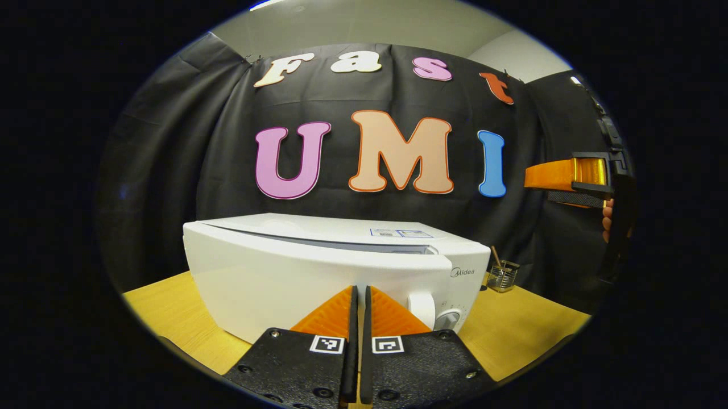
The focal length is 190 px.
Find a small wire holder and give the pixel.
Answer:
[503,275]

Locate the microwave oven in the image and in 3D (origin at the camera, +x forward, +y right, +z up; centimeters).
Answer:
[318,272], at (13.6, -3.6, -6.0)

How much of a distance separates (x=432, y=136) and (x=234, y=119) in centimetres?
82.8

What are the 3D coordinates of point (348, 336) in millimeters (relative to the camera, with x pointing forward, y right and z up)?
(72, -7, -76)

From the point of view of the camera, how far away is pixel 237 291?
0.142 m

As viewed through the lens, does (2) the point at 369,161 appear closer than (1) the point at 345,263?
No

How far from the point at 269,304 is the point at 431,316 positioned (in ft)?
0.495

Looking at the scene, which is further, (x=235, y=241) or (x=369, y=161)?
(x=369, y=161)

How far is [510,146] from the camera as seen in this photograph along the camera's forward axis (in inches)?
20.67

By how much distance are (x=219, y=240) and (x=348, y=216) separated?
16.58 inches

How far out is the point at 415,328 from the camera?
0.078 metres

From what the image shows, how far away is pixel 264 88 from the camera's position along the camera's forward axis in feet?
1.854

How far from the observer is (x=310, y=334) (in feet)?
0.213

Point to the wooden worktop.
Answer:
(512, 329)

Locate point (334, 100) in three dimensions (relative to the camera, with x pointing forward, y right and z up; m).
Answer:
(0.536, -0.104, 0.435)

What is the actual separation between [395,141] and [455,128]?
24.2cm

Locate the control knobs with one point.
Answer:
[450, 318]

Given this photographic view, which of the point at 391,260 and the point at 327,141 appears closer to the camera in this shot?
the point at 391,260

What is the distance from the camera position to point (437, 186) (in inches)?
20.98

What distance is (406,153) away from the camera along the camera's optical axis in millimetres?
520

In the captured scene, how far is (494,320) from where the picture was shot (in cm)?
24.8
